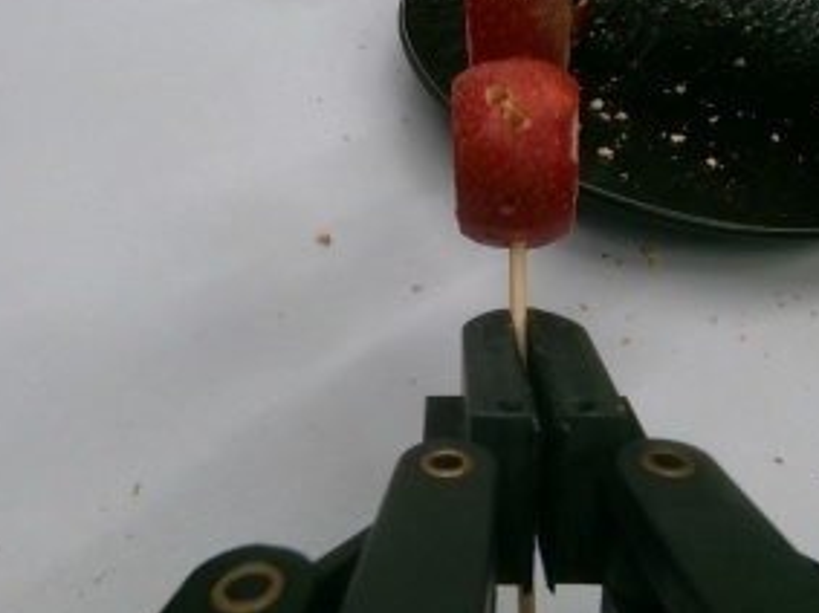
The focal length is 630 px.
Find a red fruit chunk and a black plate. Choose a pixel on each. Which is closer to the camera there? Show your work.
Red fruit chunk: at (513, 93), depth ~ 9.0 cm
Black plate: at (785, 117), depth ~ 22.2 cm
Comparison: 9.0 < 22.2
Closer to the camera: red fruit chunk
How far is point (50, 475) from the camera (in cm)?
13.8
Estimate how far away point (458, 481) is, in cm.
6.9
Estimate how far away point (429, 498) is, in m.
0.07
